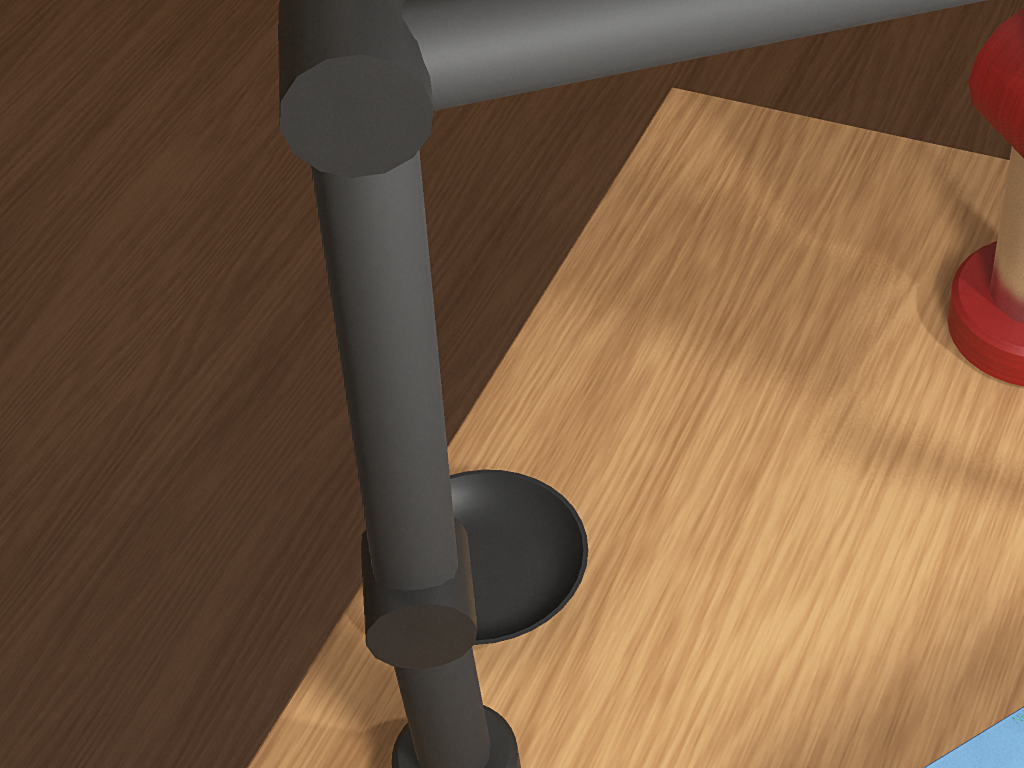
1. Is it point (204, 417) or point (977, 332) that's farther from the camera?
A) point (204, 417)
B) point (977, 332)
A) point (204, 417)
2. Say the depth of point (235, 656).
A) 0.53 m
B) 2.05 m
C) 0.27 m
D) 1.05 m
B) 2.05 m
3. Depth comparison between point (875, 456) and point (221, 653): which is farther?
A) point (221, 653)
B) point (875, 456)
A) point (221, 653)
